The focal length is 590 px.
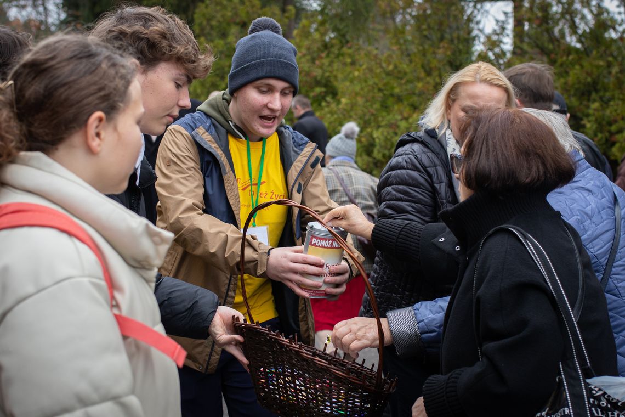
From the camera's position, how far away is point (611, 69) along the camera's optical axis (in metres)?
5.86

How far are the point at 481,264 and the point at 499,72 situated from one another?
150 centimetres

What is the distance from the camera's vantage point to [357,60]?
9.70 metres

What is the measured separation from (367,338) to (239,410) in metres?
0.82

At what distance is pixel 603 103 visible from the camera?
19.9ft

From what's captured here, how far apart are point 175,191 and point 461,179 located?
1.17 m

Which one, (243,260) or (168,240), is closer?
(168,240)

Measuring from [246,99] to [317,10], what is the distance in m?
9.75

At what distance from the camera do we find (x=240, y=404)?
269 cm

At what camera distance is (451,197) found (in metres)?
2.54

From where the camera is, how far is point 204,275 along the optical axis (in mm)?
2592

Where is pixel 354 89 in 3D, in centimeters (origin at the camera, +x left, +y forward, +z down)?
(-60, 836, -169)

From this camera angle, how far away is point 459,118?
2768 millimetres

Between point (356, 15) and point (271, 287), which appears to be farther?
point (356, 15)

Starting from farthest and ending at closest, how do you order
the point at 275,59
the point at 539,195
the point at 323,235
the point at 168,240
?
1. the point at 275,59
2. the point at 323,235
3. the point at 539,195
4. the point at 168,240

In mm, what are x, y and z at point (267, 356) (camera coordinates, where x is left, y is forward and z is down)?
(155, 2023, 509)

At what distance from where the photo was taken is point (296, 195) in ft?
8.81

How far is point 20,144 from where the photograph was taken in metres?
1.33

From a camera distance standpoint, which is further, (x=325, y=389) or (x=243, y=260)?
(x=243, y=260)

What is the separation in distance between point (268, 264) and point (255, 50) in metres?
0.97

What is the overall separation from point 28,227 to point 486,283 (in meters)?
1.18

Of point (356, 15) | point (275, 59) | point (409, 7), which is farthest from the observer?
point (356, 15)

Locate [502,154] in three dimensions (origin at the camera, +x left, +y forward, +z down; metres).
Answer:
(-0.56, 1.74, -0.16)
